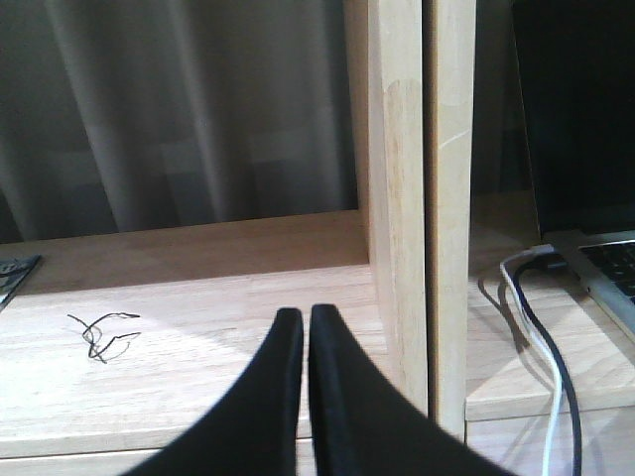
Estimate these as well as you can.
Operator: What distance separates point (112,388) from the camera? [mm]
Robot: Roughly 355 mm.
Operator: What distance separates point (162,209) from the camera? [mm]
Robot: Roughly 666 mm.
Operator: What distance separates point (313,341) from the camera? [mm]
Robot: Roughly 99 mm.
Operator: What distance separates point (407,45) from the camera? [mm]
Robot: Roughly 215 mm.
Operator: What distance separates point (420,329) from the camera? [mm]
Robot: Roughly 276 mm.
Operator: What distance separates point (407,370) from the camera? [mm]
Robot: Roughly 290 mm.
